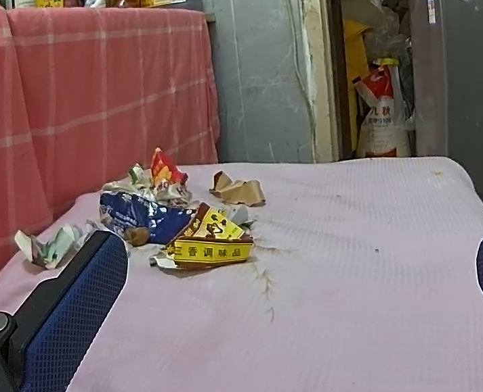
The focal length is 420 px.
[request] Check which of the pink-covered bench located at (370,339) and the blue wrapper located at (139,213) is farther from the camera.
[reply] I'd go with the blue wrapper.
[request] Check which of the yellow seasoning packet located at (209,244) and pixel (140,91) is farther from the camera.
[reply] I'd go with pixel (140,91).
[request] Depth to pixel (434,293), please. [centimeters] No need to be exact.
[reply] Approximately 25 centimeters.
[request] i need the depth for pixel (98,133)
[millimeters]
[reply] Around 543 millimeters.
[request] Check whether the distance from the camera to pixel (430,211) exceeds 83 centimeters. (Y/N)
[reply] N
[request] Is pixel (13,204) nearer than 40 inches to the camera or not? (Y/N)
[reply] Y
